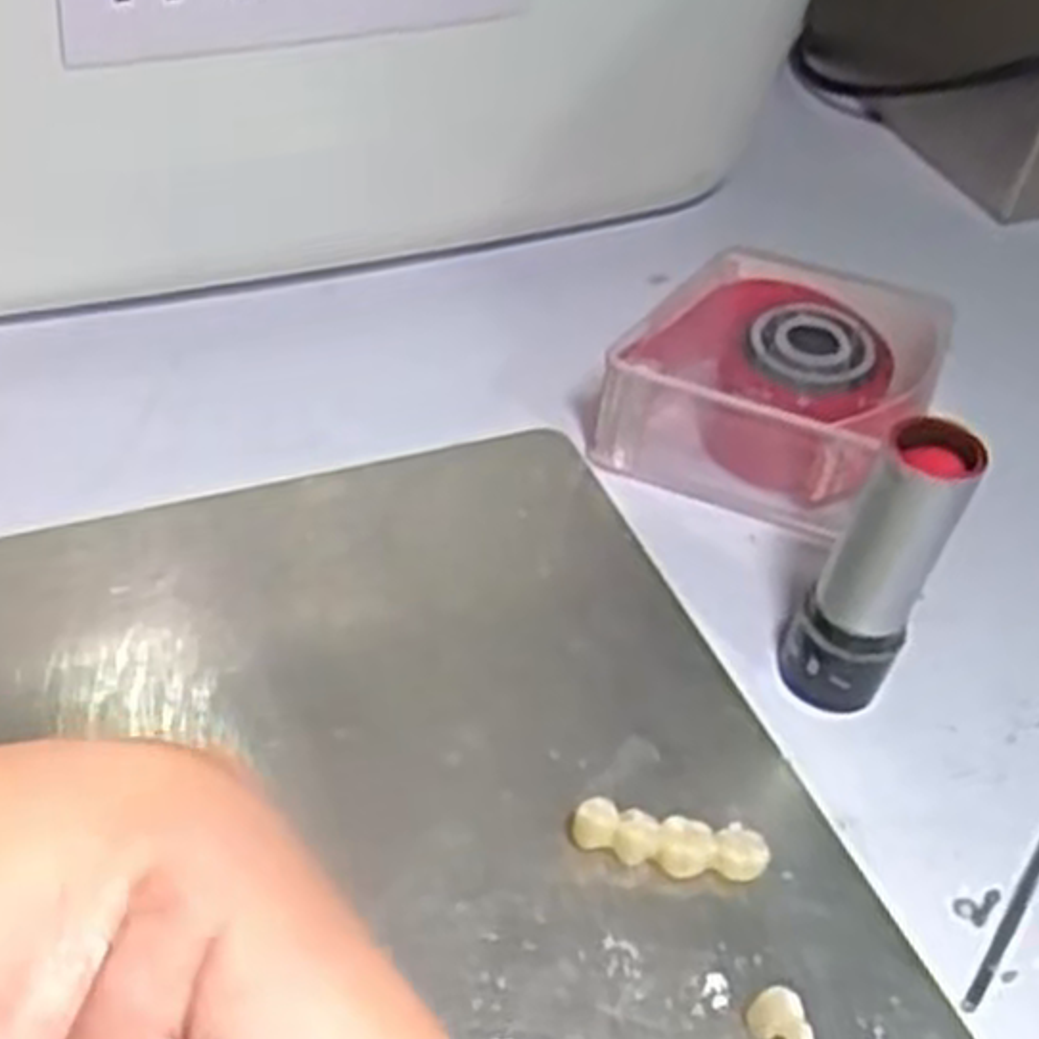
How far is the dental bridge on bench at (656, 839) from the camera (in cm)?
23.9
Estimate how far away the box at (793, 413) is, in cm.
30.3
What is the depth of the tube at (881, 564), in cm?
24.8
